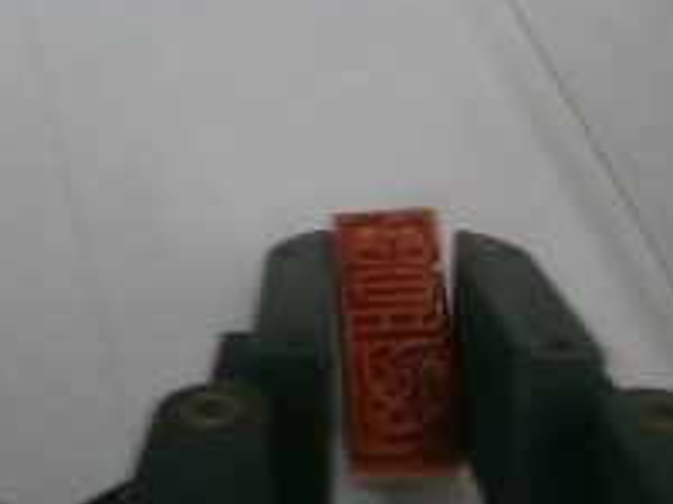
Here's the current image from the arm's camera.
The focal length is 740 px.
- What's the depth of point (49, 150) in this frame? No need to be exact. Say it as you would aloud.
- fourteen centimetres
- Camera-wise, point (52, 238) or the red stamp seen at (390, 343), which is closer?
- the red stamp seen at (390, 343)
- Find the distance between point (312, 339) and the camera. No need to be exact. Say it as you would aloud.
- eight centimetres
- what is distance of point (634, 25) to the camera
No need to be exact. Say it as you would aloud.
- fifteen centimetres
- Could you check if point (28, 184) is closer to the camera than 6.8 centimetres?
- no
- What is the distance between the camera and point (634, 214)? No need to be exact. Say it as you would aloud.
- thirteen centimetres
